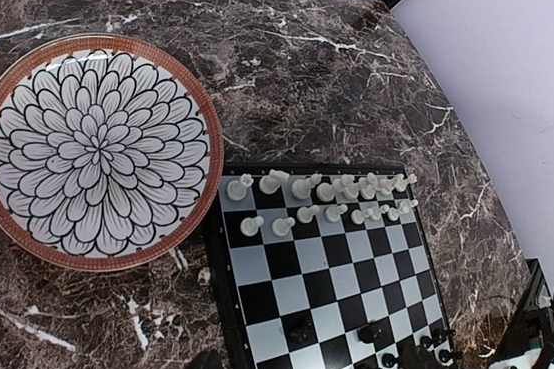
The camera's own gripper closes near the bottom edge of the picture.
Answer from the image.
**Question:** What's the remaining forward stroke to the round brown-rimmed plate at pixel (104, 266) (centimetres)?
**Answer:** The round brown-rimmed plate at pixel (104, 266) is 9.3 centimetres ahead.

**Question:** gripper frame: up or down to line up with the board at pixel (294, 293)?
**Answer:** In the end effector's frame, the vertical direction toward the board at pixel (294, 293) is down.

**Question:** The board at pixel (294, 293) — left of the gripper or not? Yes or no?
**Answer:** Yes.

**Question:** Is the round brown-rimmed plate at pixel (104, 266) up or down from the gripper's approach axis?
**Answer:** For pointing at the round brown-rimmed plate at pixel (104, 266), the required vertical shift in the end effector's frame is down.

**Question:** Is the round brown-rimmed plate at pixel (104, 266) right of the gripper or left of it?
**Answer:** left

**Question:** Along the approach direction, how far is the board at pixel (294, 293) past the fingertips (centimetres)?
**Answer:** 16.4 centimetres from the fingertips.

